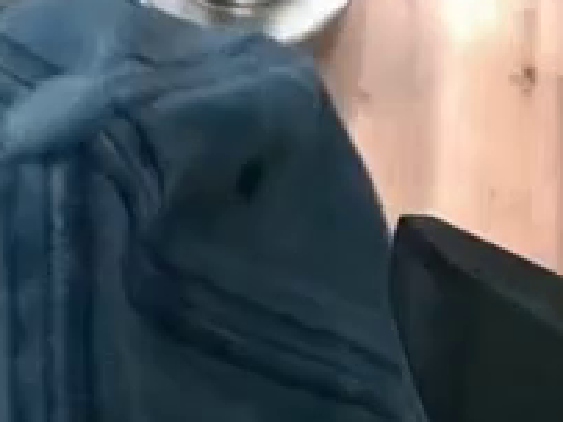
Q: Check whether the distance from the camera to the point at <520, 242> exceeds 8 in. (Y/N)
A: Y
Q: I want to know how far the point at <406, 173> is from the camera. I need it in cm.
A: Depth: 47.9 cm.
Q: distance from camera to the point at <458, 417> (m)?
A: 0.101 m, roughly.
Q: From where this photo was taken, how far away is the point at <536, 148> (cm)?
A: 49.2 cm from the camera.
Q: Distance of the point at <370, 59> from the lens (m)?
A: The depth is 0.509 m.
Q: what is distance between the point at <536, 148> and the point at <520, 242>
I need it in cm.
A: Just about 5.5 cm.
